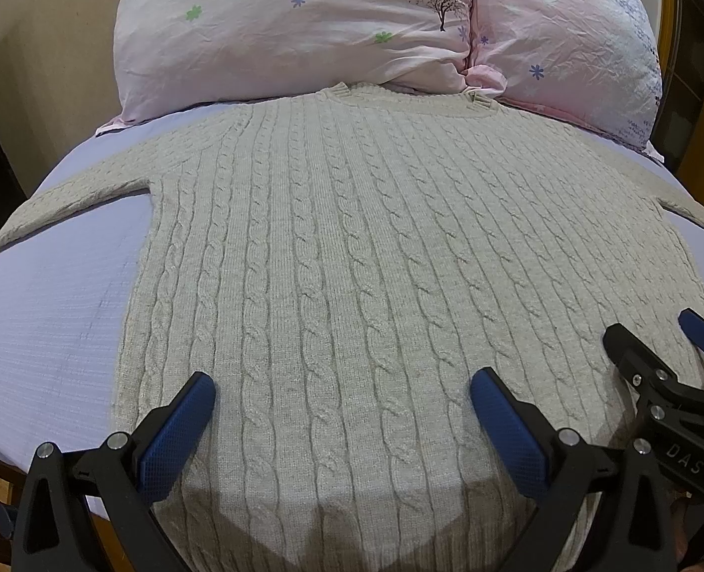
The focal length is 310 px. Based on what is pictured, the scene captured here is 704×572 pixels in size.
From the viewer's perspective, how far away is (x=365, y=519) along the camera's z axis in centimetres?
8.0

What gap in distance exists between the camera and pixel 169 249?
0.151 metres

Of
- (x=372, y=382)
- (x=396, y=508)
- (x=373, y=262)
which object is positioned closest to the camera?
(x=396, y=508)

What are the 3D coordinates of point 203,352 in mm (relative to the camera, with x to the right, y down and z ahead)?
(-61, 27, 116)

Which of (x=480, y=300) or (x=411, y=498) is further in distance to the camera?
(x=480, y=300)

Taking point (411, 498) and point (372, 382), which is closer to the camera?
point (411, 498)

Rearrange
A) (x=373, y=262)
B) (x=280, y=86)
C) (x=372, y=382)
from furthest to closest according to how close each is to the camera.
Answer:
(x=280, y=86) > (x=373, y=262) > (x=372, y=382)

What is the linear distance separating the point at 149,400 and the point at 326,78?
385mm

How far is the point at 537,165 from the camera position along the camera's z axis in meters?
0.241

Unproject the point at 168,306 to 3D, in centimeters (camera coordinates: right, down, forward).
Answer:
(-8.7, 0.9, 12.8)

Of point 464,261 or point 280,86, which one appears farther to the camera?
point 280,86

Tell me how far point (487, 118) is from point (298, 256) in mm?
309

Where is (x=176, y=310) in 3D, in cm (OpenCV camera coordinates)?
(-8.2, 1.1, 12.8)

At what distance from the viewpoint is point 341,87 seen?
0.329m

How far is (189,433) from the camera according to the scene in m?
0.082

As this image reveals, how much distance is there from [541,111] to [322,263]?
0.478 metres

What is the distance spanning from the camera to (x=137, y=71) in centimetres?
26.3

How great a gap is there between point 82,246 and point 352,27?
368 millimetres

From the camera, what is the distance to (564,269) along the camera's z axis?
0.155 meters

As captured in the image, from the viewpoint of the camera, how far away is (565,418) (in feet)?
0.326

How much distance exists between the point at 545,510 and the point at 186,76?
0.468m

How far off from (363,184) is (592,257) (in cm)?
16.6

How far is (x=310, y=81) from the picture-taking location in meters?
0.326
